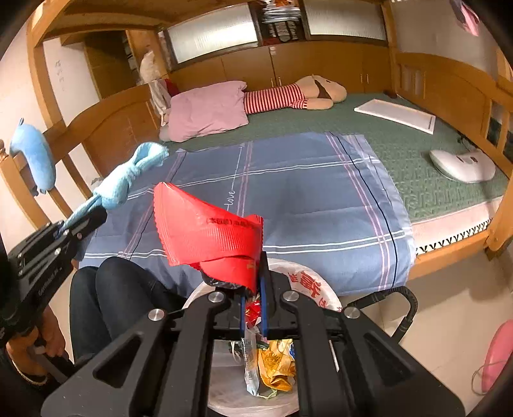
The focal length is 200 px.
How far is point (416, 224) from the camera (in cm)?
36.0
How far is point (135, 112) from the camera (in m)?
0.966
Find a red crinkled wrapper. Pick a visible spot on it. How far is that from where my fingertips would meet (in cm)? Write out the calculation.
Where the fingertips would meet: at (255, 263), depth ≈ 12.9 cm
Red crinkled wrapper: at (208, 234), depth ≈ 8.9 cm
Ahead = object depth − fingertip depth = 8.9 − 12.9 = -4.0 cm
Right of the fingertips ≈ -2.2 cm
Down from the fingertips ≈ -2.5 cm
Total distance = √(ahead² + right² + down²) = √((-4.0)² + (-2.2)² + (-2.5)²) = 5.2 cm
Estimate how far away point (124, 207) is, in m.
0.699
